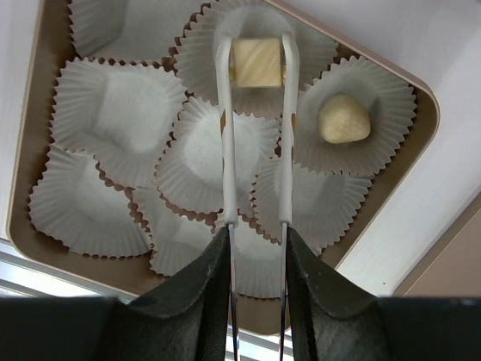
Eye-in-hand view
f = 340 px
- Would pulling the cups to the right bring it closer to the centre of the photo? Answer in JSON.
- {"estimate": "yes"}
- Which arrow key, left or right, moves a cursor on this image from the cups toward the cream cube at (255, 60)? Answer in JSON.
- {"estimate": "right"}
